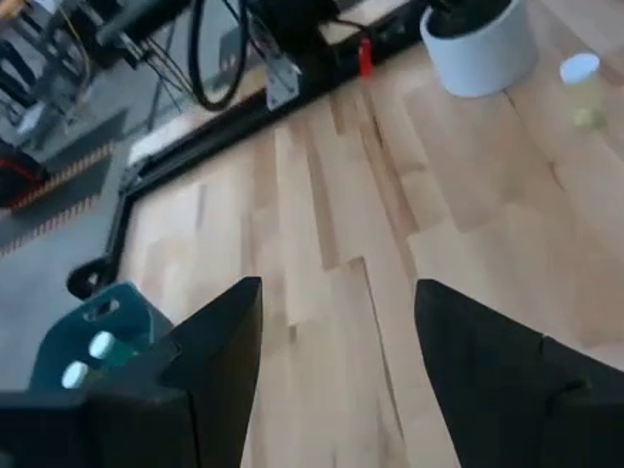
To bring the white pot at (482, 58) to the middle of the view, should the image content be dragged left or right? left
Pushing it toward the image centre, which direction does the bottle at (111, 349) go: right or left? right
From the camera's view, which way should the gripper move to reach the bottle at (111, 349): left or right? left
